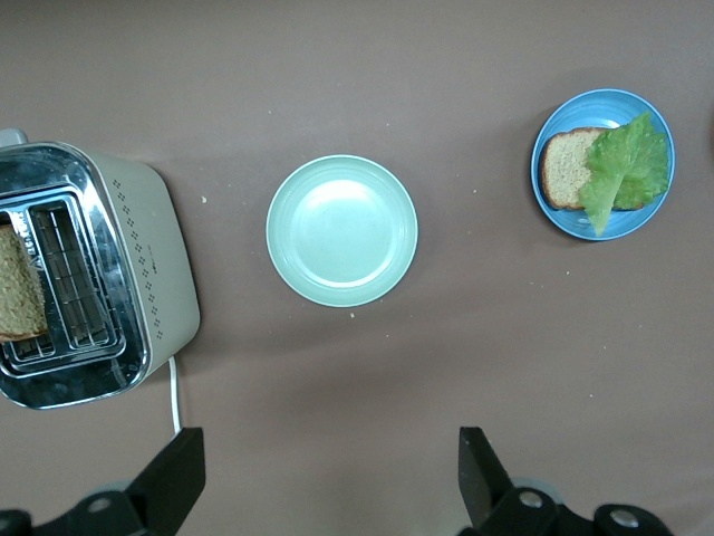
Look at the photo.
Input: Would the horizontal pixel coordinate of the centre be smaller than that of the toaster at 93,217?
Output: no
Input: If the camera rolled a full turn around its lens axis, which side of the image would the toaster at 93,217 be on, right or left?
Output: left
